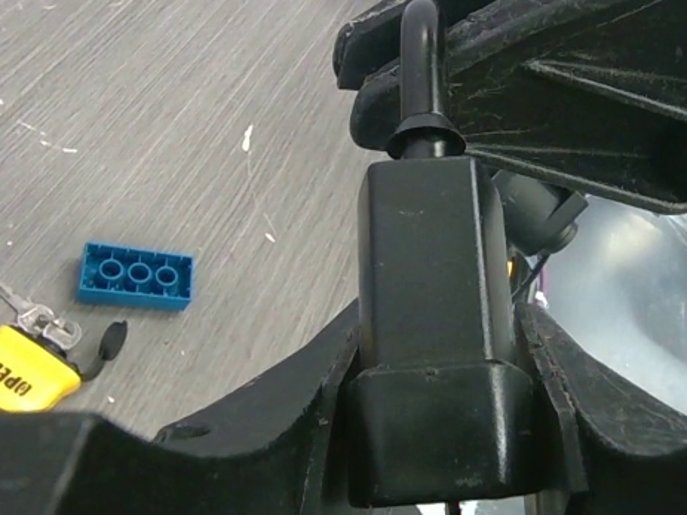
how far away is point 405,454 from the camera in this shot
Around 3.1 in.
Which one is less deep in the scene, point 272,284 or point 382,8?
Point 382,8.
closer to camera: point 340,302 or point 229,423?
Point 229,423.
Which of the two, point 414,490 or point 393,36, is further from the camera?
Point 393,36.
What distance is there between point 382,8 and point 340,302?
Around 15.0 in.
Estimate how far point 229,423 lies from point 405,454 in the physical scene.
Around 0.8 in.
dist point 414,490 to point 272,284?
Around 16.3 in.
